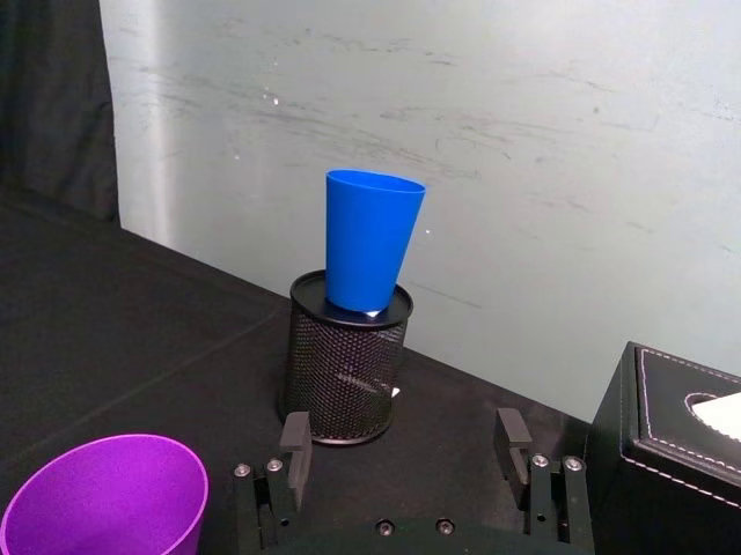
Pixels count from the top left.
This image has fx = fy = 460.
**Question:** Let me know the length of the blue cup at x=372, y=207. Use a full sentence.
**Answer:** A ruler laid along the blue cup at x=372, y=207 would read about 92 mm.

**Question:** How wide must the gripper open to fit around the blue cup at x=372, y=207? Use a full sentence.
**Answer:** The blue cup at x=372, y=207 has a width of 50 mm.

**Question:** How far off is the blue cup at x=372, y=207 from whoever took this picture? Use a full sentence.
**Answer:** From the viewpoint of this photo, the blue cup at x=372, y=207 is 260 mm away.

